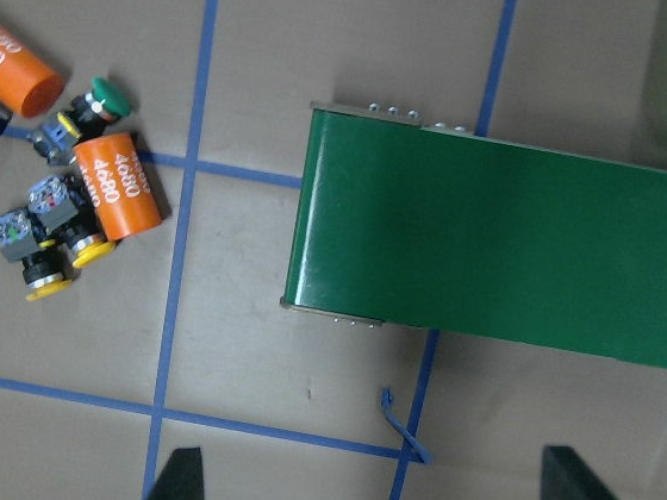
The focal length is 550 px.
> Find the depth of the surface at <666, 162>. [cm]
47.1 cm.
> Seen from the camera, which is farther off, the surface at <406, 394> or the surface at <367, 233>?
The surface at <406, 394>.
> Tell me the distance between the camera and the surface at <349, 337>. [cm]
50.6 cm.
